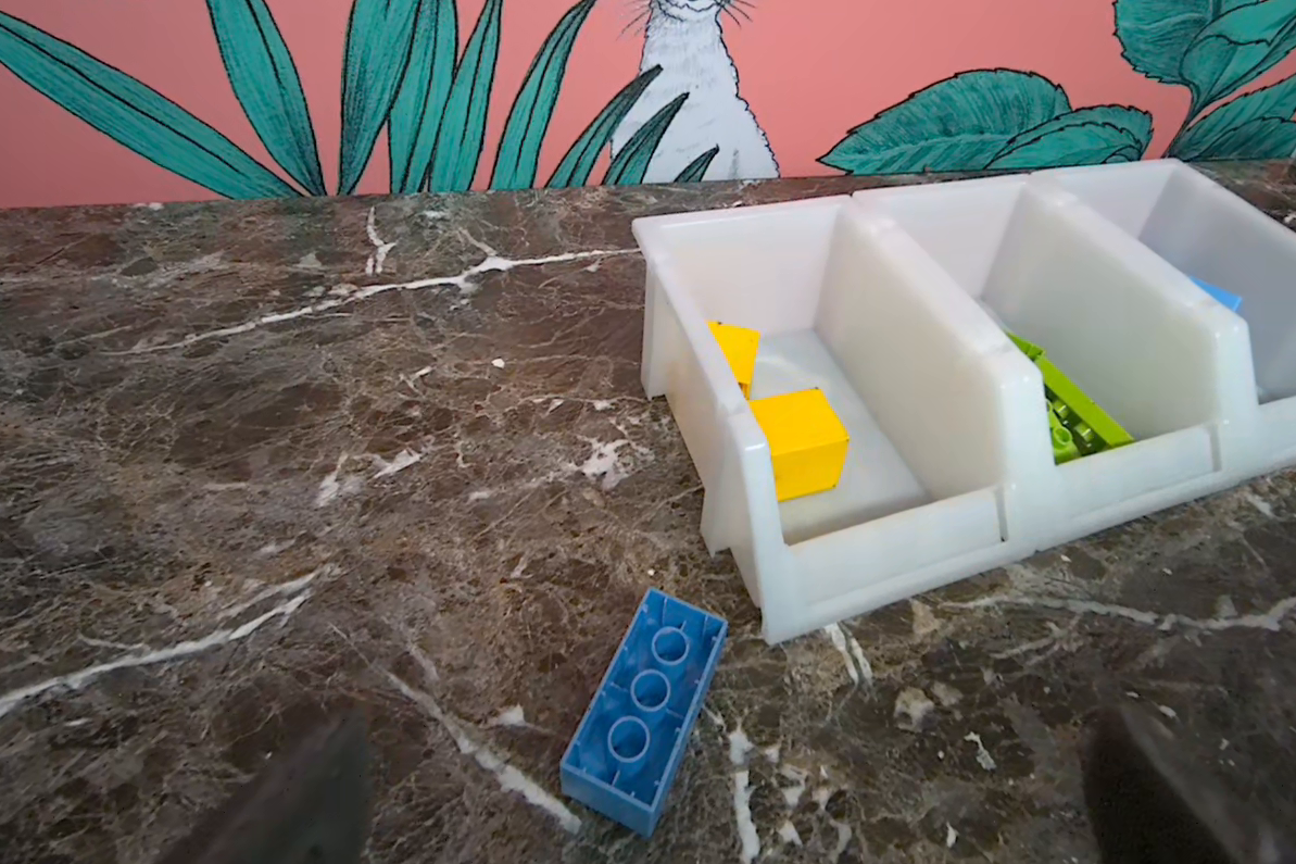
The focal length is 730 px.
width of the blue brick at [621, 759] less than 6cm? True or false? Answer: true
Please state how far the yellow lego at [809, 438] has to travel left/right, up/down and forward/back, in directions relative to the camera, to get to the blue brick at [621, 759]. (in centimetres) Count right and up and forward as positive. Answer: -6.9, -8.0, -9.2
